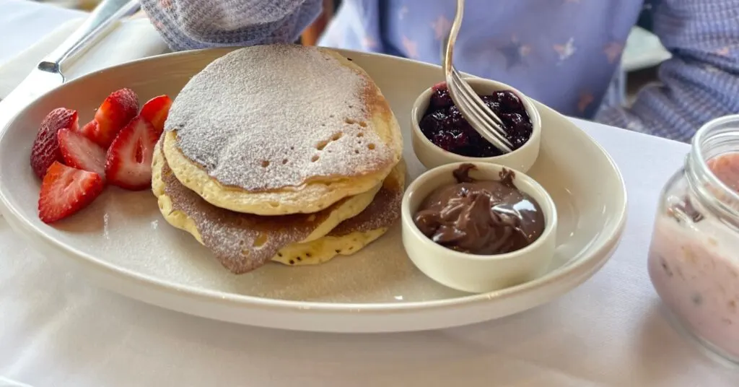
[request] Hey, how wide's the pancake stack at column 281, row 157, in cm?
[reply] 11.9
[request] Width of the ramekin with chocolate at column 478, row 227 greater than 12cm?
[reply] No
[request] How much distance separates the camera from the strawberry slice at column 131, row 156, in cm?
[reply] 47.7
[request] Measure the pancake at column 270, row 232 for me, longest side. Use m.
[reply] 0.107
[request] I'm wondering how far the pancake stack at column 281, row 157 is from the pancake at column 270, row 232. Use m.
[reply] 0.038
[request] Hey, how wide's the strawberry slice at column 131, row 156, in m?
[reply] 0.023
